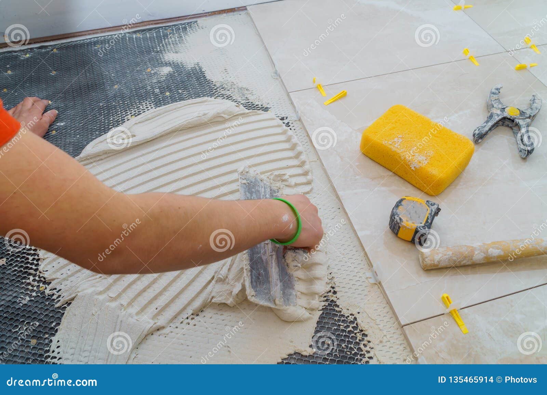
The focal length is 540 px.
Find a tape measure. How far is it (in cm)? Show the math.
Position in the image: (413, 218)
Edge pixels: (393, 232), (435, 202)
Size in the image = √((435 − 393)² + (232 − 202)²) = 52 px
Actual size ≈ 8.5 cm
Distance = focal length × actual size / size in the image = 540 × 8.5 / 52 = 88.3 cm
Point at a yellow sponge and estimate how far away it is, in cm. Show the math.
Position in the image: (417, 149)
Edge pixels: (367, 128), (464, 168)
Size in the image = √((464 − 367)² + (168 − 128)²) = 105 px
Actual size ≈ 19.0 cm
Distance = focal length × actual size / size in the image = 540 × 19.0 / 105 = 97.7 cm
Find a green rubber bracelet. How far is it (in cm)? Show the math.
Position in the image: (297, 221)
Edge pixels: (288, 244), (291, 203)
Size in the image = √((291 − 288)² + (244 − 203)²) = 41 px
Actual size ≈ 6.3 cm
Distance = focal length × actual size / size in the image = 540 × 6.3 / 41 = 83.0 cm
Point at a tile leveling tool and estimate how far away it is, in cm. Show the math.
Position in the image: (510, 121)
Edge pixels: (488, 109), (535, 143)
Size in the image = √((535 − 488)² + (143 − 109)²) = 58 px
Actual size ≈ 11.4 cm
Distance = focal length × actual size / size in the image = 540 × 11.4 / 58 = 106.1 cm
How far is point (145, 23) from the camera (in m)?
1.379
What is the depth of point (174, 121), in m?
1.060
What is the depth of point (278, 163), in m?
1.020
